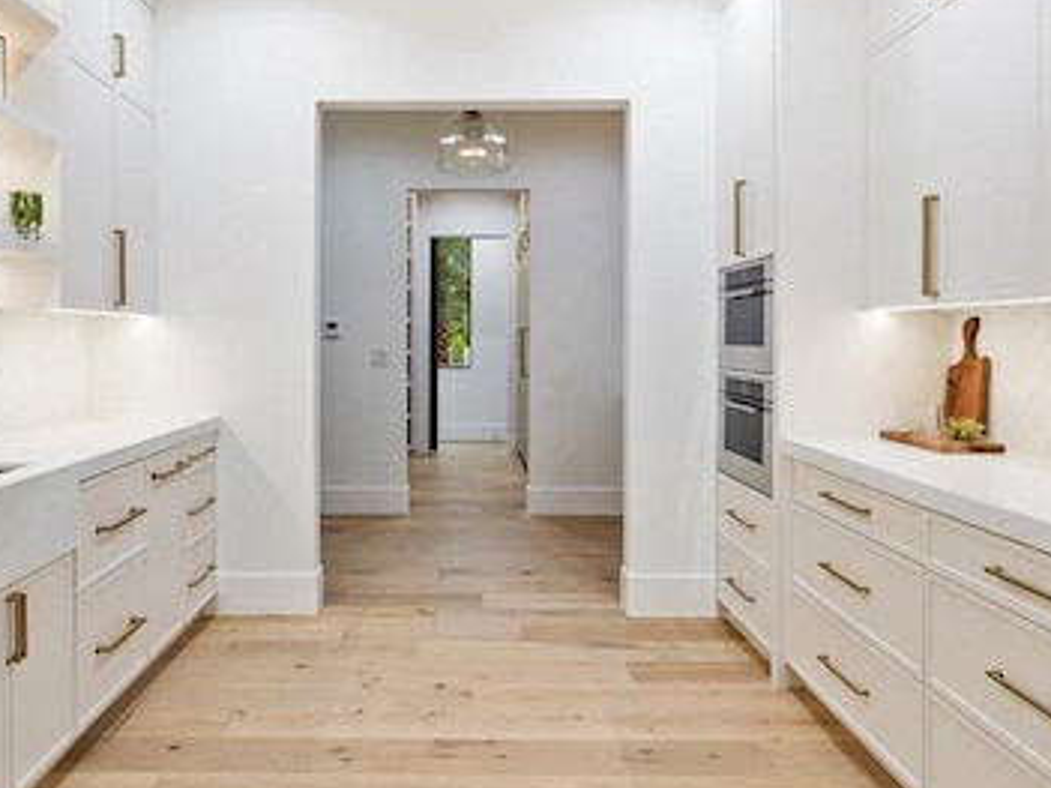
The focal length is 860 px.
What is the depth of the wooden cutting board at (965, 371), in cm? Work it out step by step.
Edge pixels: (971, 315), (964, 439)
Actual size ≈ 40.5 cm
Size in pixels = √((971 − 964)² + (439 − 315)²) = 124 px
Distance = focal length × actual size ÷ size in pixels = 860 × 40.5 ÷ 124 = 280.9 cm
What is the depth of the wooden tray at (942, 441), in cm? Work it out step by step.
Edge pixels: (878, 435), (1005, 450)
Actual size ≈ 39.2 cm
Size in pixels = √((1005 − 878)² + (450 − 435)²) = 128 px
Distance = focal length × actual size ÷ size in pixels = 860 × 39.2 ÷ 128 = 263.4 cm
